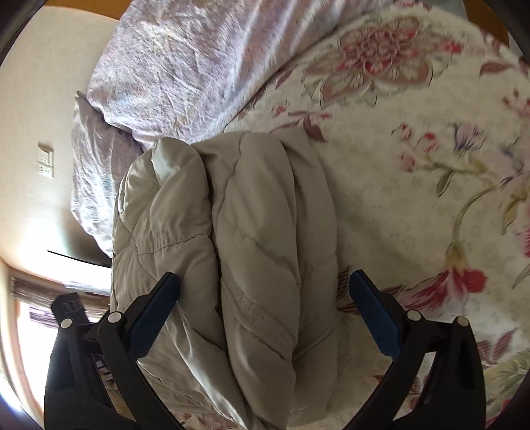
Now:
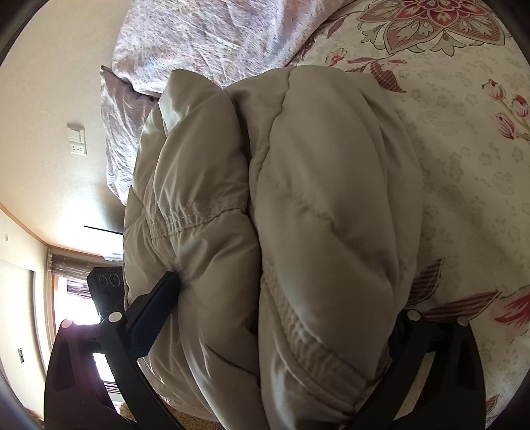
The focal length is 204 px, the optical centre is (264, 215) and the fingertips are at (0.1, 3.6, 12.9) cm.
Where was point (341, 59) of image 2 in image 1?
[283, 110]
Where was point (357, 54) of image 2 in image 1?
[296, 107]
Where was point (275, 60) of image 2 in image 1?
[230, 106]
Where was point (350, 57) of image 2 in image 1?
[291, 109]
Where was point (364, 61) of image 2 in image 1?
[300, 114]
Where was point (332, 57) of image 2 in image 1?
[277, 108]
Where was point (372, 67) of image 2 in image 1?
[304, 122]
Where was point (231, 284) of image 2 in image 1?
[204, 283]
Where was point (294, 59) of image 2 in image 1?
[247, 106]
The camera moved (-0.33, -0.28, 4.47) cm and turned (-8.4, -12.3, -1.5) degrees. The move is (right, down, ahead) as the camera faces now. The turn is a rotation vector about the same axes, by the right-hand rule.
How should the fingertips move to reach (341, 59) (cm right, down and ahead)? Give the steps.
Match in image 1: (283, 110)
Lens distortion: too large to triangulate
Depth ~ 14.0 cm
Right of the camera ~ 7.2 cm
Down from the camera ~ -14.7 cm
From the fingertips = (right, down, depth) - fingertips = (7.2, -14.7, 14.0) - (0.1, 3.6, 12.9) = (7.1, -18.3, 1.1) cm
If I closed now, would that point be between the fingertips? no
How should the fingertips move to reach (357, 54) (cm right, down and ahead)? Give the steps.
Match in image 1: (296, 107)
Lens distortion: too large to triangulate
Depth ~ 12.3 cm
Right of the camera ~ 8.2 cm
Down from the camera ~ -14.1 cm
From the fingertips = (right, down, depth) - fingertips = (8.2, -14.1, 12.3) - (0.1, 3.6, 12.9) = (8.1, -17.7, -0.6) cm
If I closed now, would that point be between the fingertips? no
